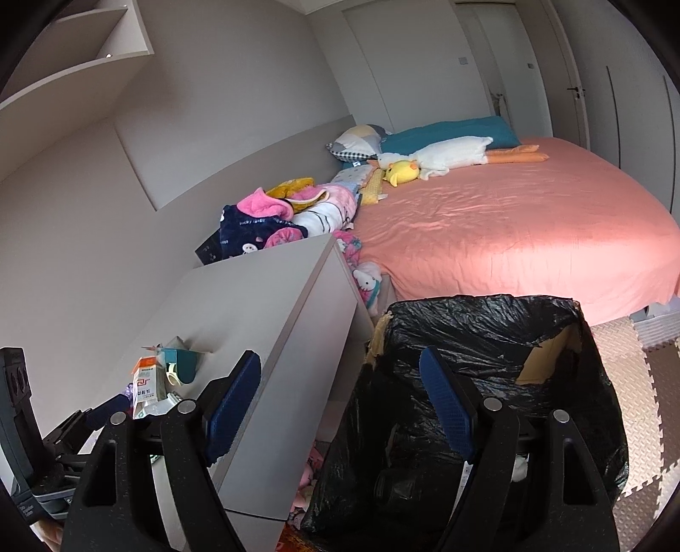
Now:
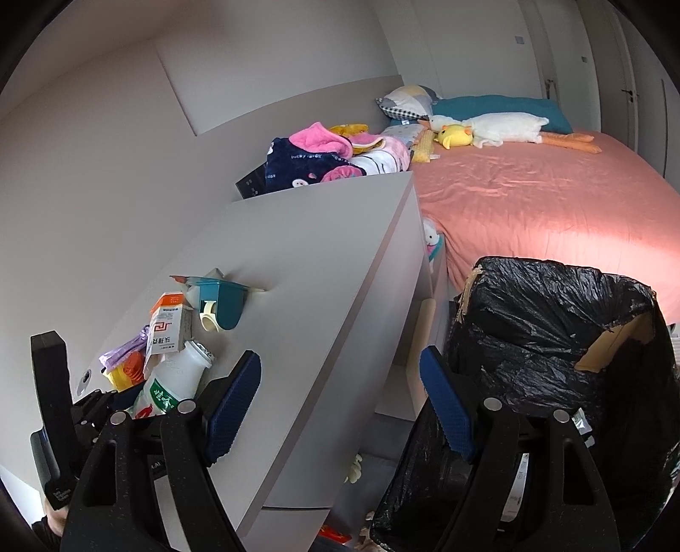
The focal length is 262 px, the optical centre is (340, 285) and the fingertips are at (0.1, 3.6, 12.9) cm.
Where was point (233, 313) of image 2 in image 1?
[190, 371]
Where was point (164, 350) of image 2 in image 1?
[146, 398]
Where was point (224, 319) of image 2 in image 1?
[183, 376]
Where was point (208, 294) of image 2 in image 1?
[170, 358]
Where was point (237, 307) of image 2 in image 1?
[192, 366]
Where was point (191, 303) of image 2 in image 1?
[161, 364]
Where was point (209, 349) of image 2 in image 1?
[179, 395]
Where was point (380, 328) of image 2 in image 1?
[308, 372]
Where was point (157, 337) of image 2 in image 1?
[140, 390]
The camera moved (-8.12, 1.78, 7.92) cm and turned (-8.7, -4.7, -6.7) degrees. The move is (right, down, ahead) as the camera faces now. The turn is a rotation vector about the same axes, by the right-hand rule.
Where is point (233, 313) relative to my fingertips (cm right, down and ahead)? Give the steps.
Same point in image 1: (190, 371)
Lens distortion: too large to triangulate
Depth by eye ≈ 26.2 cm
Right of the camera ≈ -11.5 cm
Down from the camera ≈ 3.0 cm
From the fingertips = (right, down, depth) − fingertips = (-11.5, 3.0, 26.2) − (0.1, 3.6, 12.9) = (-11.6, -0.6, 13.3) cm
If I closed now, would that point be between the fingertips? no
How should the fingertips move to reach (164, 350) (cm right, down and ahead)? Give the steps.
Same point in image 1: (146, 398)
Lens distortion: too large to triangulate
Depth by eye ≈ 22.5 cm
Right of the camera ≈ -18.7 cm
Down from the camera ≈ 6.8 cm
From the fingertips = (right, down, depth) − fingertips = (-18.7, 6.8, 22.5) − (0.1, 3.6, 12.9) = (-18.8, 3.2, 9.6) cm
If I closed now, would that point be between the fingertips? no
